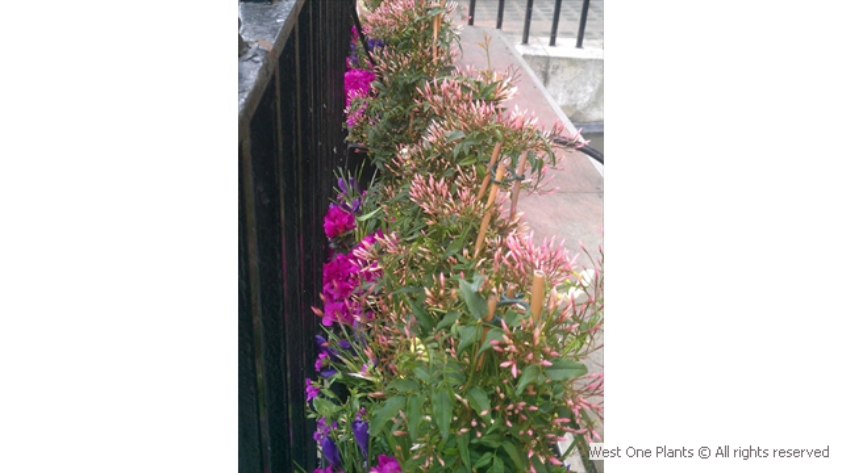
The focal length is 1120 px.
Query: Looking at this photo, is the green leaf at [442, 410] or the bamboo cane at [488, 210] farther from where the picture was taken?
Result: bamboo cane
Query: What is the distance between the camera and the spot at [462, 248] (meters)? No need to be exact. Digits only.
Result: 1.7
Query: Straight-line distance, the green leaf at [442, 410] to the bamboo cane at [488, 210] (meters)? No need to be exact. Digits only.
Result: 0.4
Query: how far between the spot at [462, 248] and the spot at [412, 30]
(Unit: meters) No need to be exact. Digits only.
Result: 0.7
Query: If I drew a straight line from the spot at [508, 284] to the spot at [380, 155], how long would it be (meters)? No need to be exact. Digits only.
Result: 0.8
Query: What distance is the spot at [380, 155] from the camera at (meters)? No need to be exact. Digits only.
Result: 2.2
